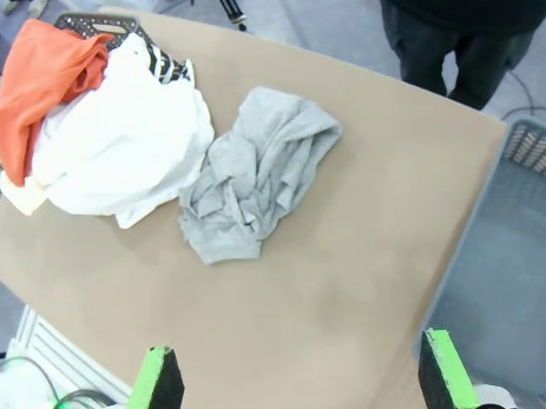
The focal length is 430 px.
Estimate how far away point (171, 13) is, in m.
1.74
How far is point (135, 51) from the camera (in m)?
0.55
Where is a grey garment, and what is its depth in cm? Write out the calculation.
Position in the image: (260, 170)
Endpoints: (197, 252), (308, 101)
Apparent size = sqrt((308 - 197)^2 + (252 - 101)^2) = 187 px
Real size: about 26.3 cm
Depth = focal length * real size / apparent size = 430 * 26.3 / 187 = 60.5 cm
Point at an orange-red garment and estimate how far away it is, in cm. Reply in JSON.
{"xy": [52, 66], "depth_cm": 48.5}
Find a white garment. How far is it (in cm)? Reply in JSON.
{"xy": [118, 152], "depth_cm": 51.7}
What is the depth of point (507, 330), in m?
0.53
